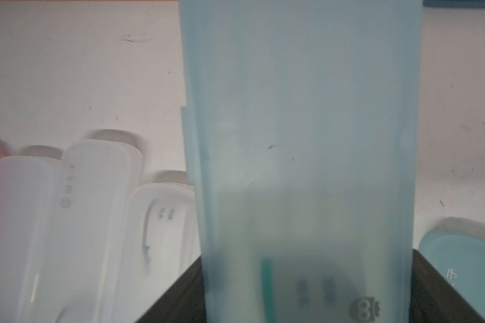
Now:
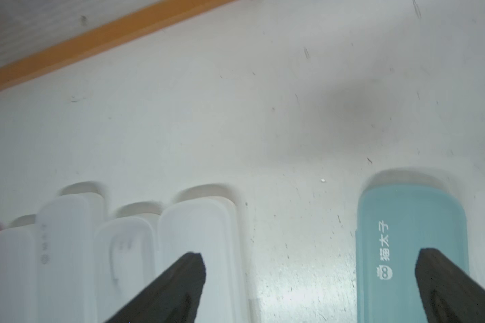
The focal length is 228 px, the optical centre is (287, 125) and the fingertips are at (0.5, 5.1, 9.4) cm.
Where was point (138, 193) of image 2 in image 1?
[187, 163]
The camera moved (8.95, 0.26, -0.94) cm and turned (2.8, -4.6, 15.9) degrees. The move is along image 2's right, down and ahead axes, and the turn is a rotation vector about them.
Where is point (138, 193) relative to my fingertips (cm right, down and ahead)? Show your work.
Match in image 1: (187, 163)
Lens distortion: small
Without the rotation = (187, 163) rotated by (-2.8, 4.6, -15.9) degrees = (222, 196)
Disparity in x = 222 - 138 = 84 px
Pixels from centre = 222 - 287 = -65 px
Depth = (focal length * move right - pixels from centre * move ahead) / disparity = (228 * 8.95 - (-65) * (-0.94)) / 84 = (2040.6 - 61.1) / 84 = 1979.5 / 84 = 23.6 cm
Right of the camera ~ -15.5 cm
Down from the camera ~ 6.6 cm
From the fingertips = (right, down, depth) - fingertips = (-15.5, 6.6, 23.6) - (0.5, 5.1, 9.4) = (-16.0, 1.5, 14.2) cm
Between the fingers? no
